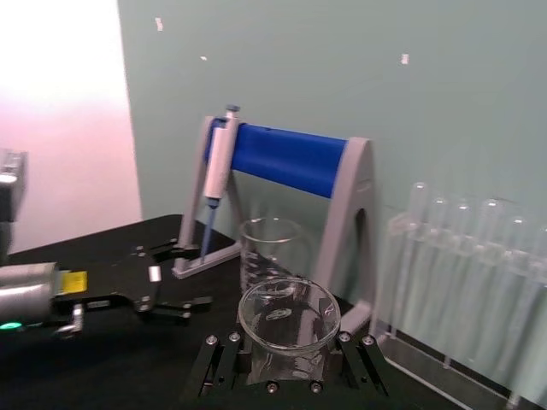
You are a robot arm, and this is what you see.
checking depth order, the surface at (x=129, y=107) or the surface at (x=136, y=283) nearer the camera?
The surface at (x=136, y=283) is closest.

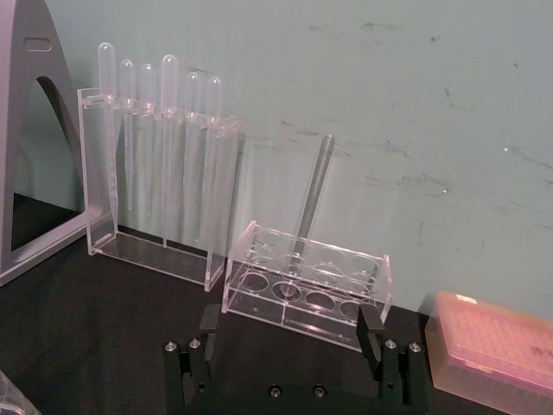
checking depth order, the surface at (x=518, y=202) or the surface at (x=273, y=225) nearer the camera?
The surface at (x=518, y=202) is closest.

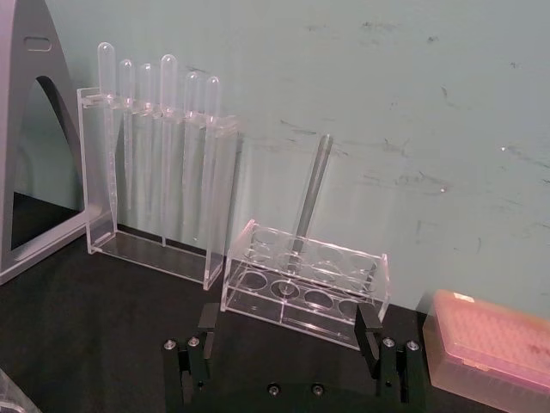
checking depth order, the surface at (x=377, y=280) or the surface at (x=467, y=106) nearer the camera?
The surface at (x=467, y=106) is closest.

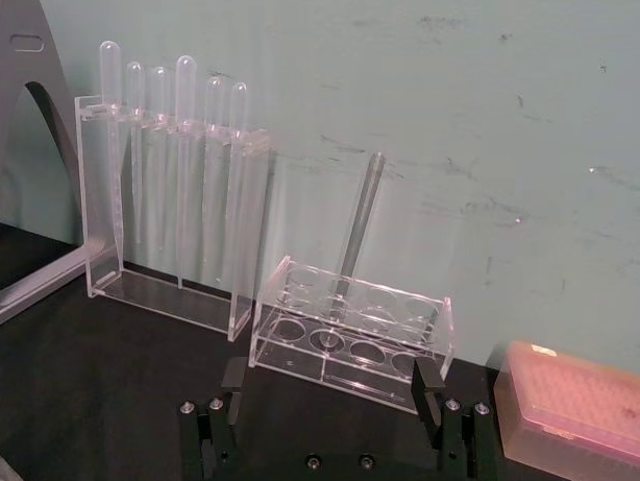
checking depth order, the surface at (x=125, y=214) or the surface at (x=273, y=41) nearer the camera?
The surface at (x=273, y=41) is closest.

